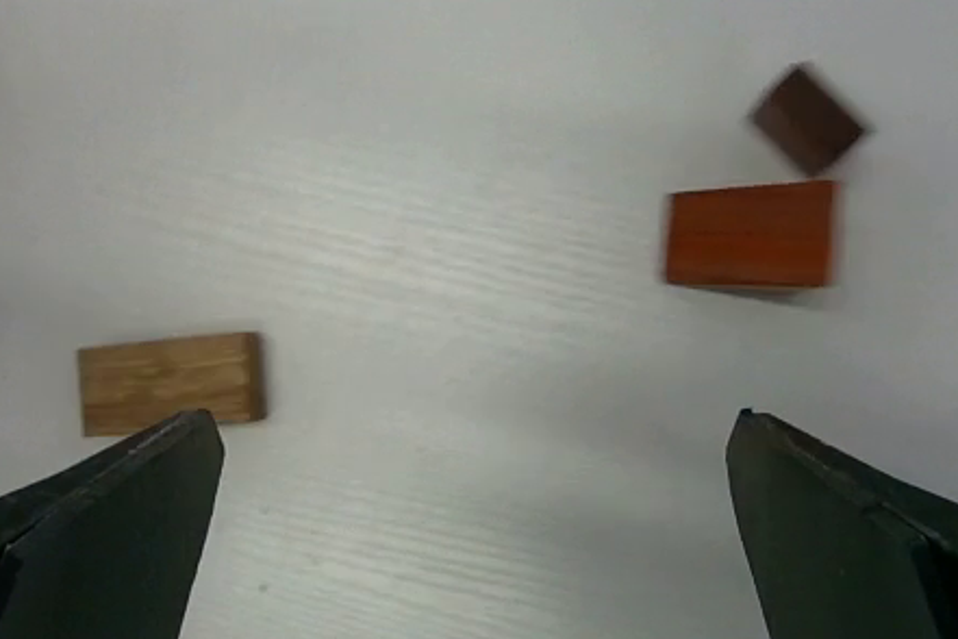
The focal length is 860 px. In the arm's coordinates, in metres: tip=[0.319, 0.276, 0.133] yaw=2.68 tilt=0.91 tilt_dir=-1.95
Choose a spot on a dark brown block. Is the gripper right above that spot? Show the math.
Dark brown block: at (802, 118)
Where the gripper would land: (517, 396)
Error right in the image ~ 0.084 m
Error up in the image ~ 0.081 m
Image right, in the arm's axes = (cos(yaw), sin(yaw)) = (cos(2.68), sin(2.68)) = (-0.895, 0.445)
Image up, in the arm's axes = (-sin(yaw), cos(yaw)) = (-0.445, -0.895)
Move = error right * image right + error up * image up = 0.084 * (-0.895, 0.445) + 0.081 * (-0.445, -0.895) = (-0.111, -0.035) m
Goal = tip + move = (0.319, 0.276) + (-0.111, -0.035) = (0.208, 0.241) m
Distance to move = sqrt((-0.111)**2 + (-0.035)**2) = 0.116 m
Lined up (within 0.02 m)? 0.116 >= 0.02, so no
